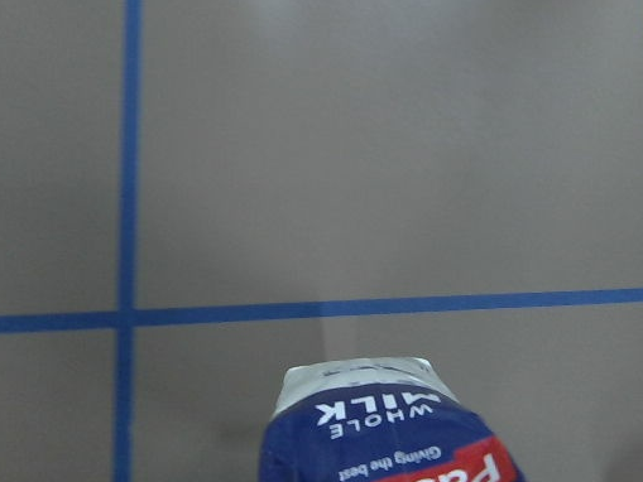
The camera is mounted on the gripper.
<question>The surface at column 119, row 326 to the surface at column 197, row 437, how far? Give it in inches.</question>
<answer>Roughly 3 inches.</answer>
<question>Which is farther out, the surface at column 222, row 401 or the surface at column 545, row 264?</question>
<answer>The surface at column 545, row 264.</answer>
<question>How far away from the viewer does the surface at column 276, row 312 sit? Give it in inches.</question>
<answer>Roughly 14 inches.</answer>
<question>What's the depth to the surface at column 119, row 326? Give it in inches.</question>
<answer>Roughly 14 inches.</answer>
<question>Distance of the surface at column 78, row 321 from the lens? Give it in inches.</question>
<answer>Roughly 14 inches.</answer>
